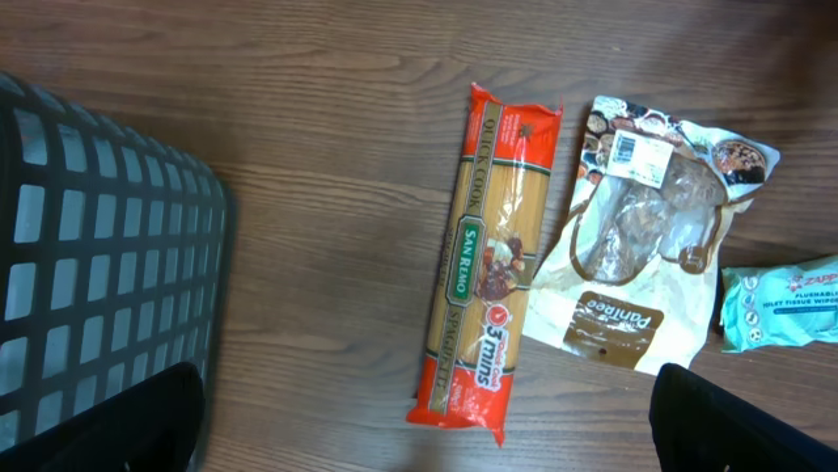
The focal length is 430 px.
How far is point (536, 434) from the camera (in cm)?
40.6
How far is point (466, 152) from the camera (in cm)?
38.8
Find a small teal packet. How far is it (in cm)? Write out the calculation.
Pixel: (781, 299)
Endpoints: (776, 268), (784, 345)
Size in pixels = √((784 − 776)² + (345 − 268)²) = 77 px
Physical size ≈ 6.5 cm
Distance from the camera = focal length × physical size / size in pixels = 430 × 6.5 / 77 = 36.3 cm
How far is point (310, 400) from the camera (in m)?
0.428
